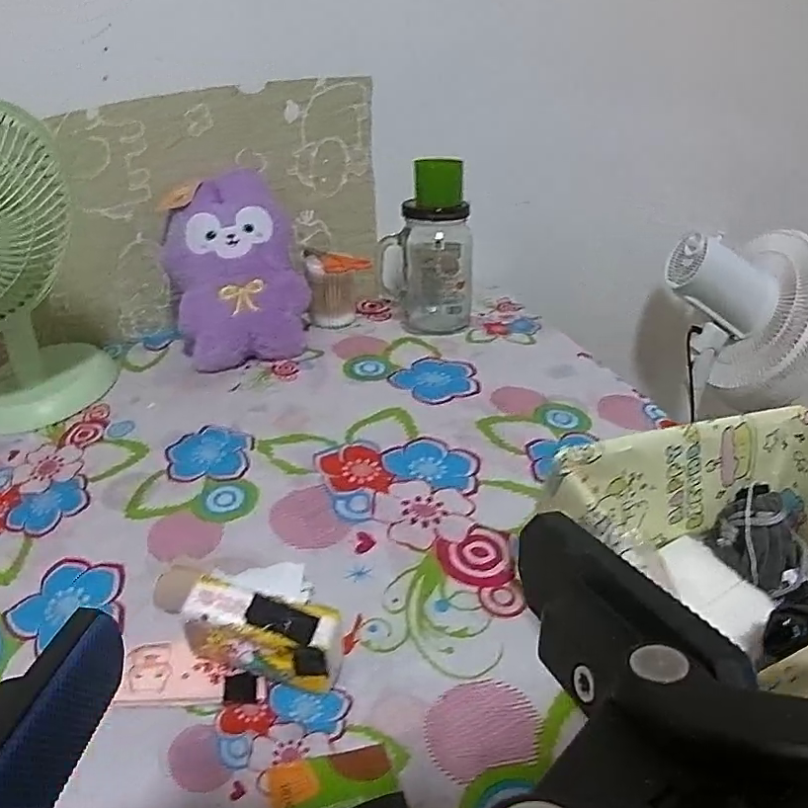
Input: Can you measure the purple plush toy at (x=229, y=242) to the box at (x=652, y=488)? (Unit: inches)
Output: 18
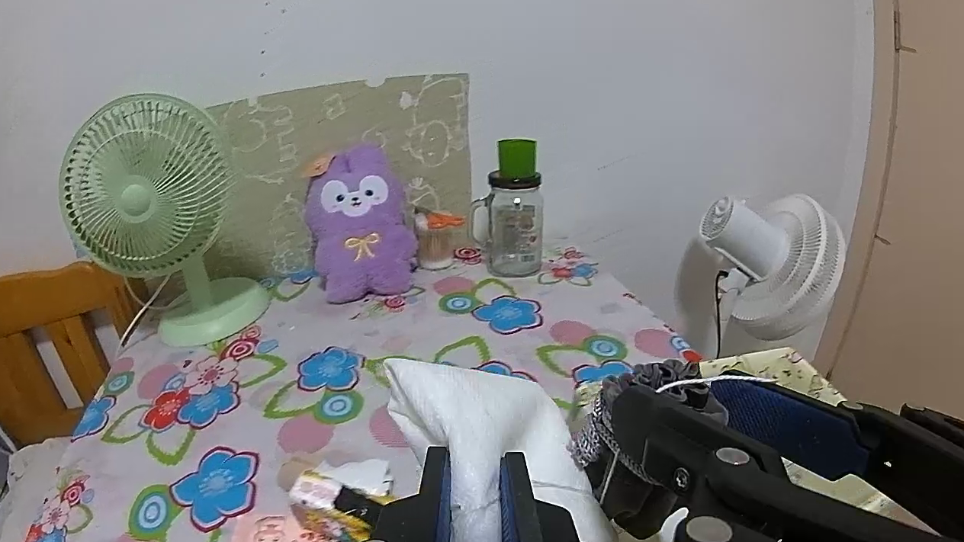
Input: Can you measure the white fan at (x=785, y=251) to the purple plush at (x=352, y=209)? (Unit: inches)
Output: 28
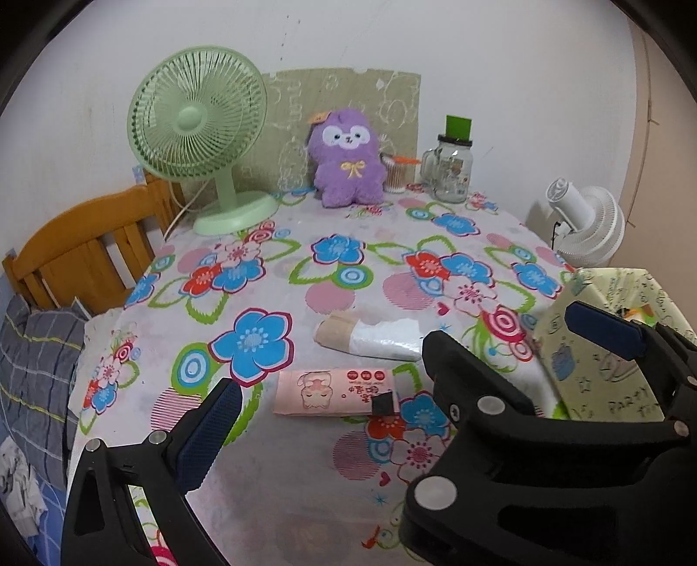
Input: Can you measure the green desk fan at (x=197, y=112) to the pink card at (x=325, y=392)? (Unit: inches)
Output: 14
